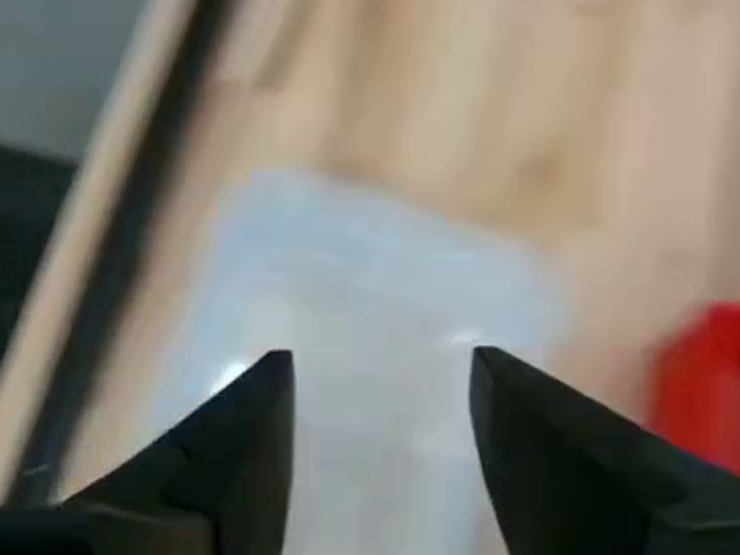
the spot at (415, 202) or the spot at (66, 425) nearer to camera
The spot at (66, 425).

Which has more distance from the camera: the spot at (153, 287) or the spot at (269, 499)?
The spot at (153, 287).

In this picture, how far from the camera is the spot at (366, 74) in cm?
39.7 cm.

Is the spot at (80, 114) farther from the camera than the spot at (314, 242)? Yes or no?
Yes.

Find the real distance, not the image one, between the spot at (269, 499) and the spot at (80, 114). Report lengths in cm.
132.4 cm.

